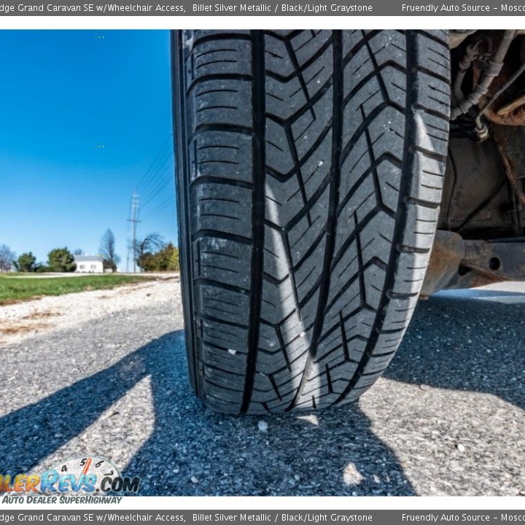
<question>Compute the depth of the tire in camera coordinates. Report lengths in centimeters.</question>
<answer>34.2</answer>
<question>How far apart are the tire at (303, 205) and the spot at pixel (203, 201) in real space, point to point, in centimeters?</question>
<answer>8.5</answer>
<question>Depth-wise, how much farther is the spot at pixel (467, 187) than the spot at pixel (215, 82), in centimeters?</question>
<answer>38.2</answer>
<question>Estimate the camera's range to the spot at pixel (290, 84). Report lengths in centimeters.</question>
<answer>32.6</answer>
